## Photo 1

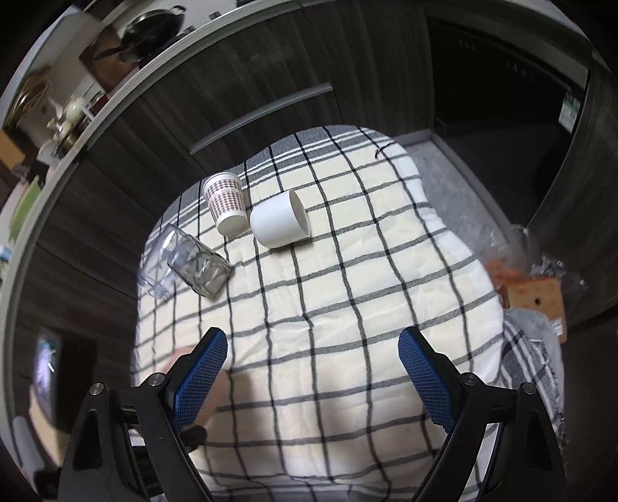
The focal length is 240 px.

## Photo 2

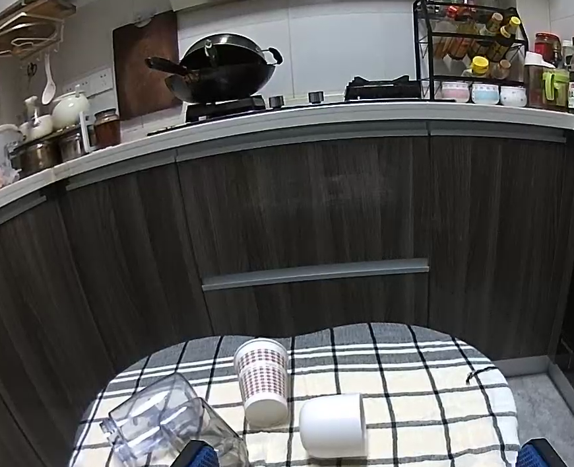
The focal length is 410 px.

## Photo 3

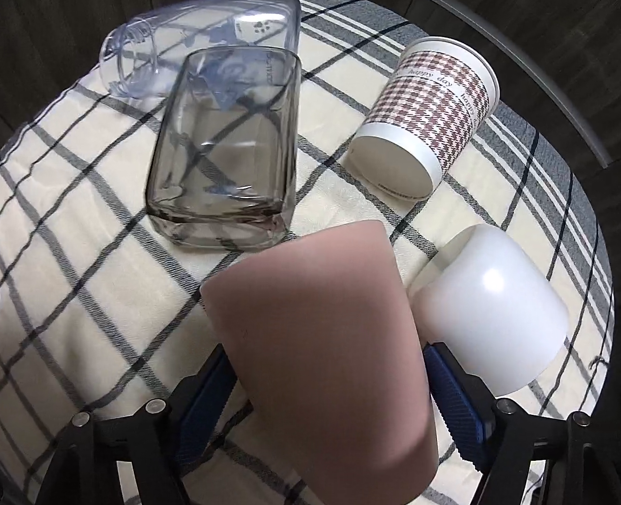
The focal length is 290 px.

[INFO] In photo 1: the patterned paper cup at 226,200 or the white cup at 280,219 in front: The white cup.
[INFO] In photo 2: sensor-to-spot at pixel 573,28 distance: 96 cm.
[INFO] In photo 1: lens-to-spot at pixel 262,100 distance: 68 cm.
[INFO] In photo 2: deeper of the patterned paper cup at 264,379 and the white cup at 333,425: The patterned paper cup.
